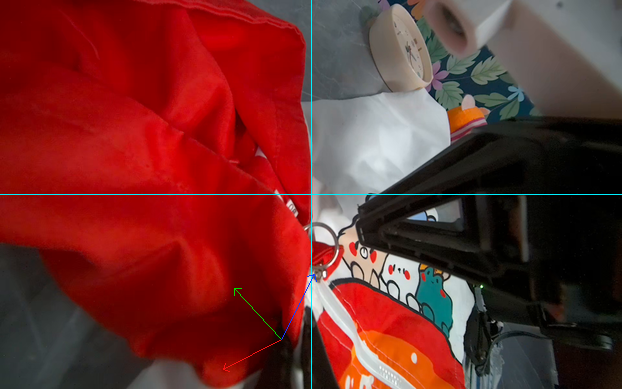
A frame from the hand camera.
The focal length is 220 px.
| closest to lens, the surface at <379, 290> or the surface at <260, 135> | The surface at <260, 135>. |
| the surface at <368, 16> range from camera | 353mm. |
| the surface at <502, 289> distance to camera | 85mm. |
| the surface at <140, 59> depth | 95mm. |
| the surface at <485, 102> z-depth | 453mm. |
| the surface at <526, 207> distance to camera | 69mm. |
